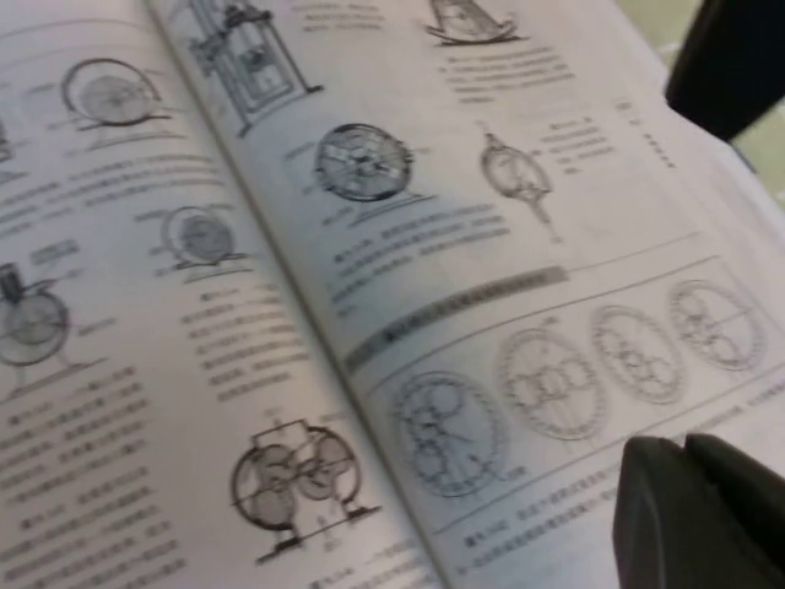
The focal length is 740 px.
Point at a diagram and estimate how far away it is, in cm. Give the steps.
Location: (298, 481)
Endpoints: (237, 509), (355, 457)
Size in the image = sqrt((355 - 237)^2 + (509 - 457)^2) = 129 px
Real size ≈ 3.8 cm
Distance from the camera = focal length * real size / size in the image = 740 * 3.8 / 129 = 21.8 cm
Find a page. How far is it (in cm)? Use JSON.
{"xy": [537, 281], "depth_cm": 26.3}
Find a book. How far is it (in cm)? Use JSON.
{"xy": [361, 270], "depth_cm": 24.6}
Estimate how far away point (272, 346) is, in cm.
23.9
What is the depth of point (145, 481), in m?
0.21
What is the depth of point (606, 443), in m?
0.23
